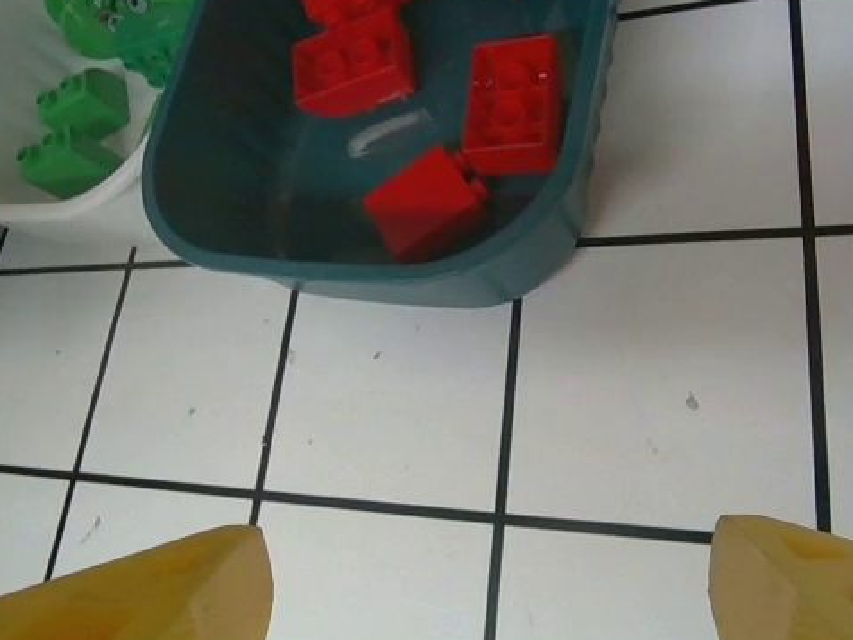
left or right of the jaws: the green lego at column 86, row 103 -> Left
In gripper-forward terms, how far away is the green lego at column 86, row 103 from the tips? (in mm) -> Approx. 290 mm
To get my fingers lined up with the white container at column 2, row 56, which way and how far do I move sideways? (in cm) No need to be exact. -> Left by 25 cm
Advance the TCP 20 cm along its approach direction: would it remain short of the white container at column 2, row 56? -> Yes
